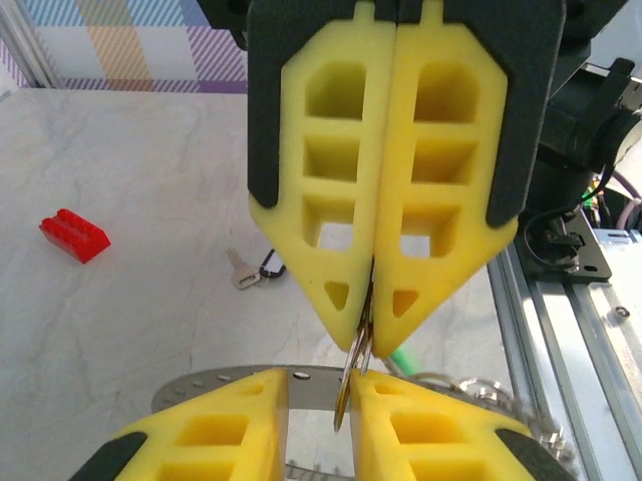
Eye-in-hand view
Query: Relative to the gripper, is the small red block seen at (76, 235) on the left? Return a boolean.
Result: True
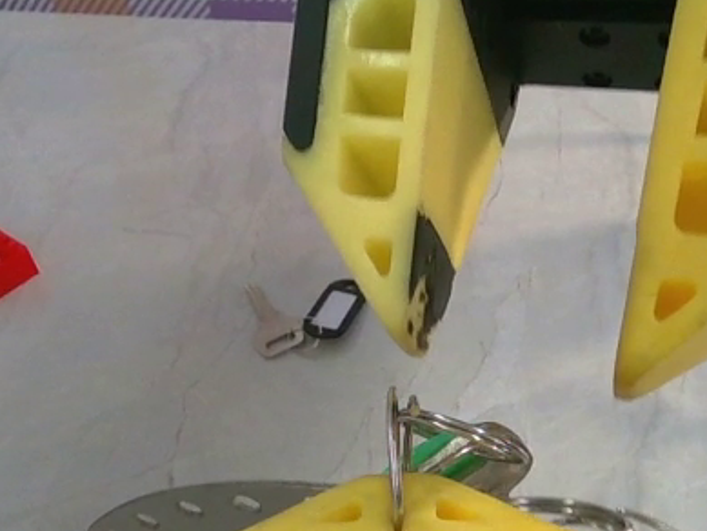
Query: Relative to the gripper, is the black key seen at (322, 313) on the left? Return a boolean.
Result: True
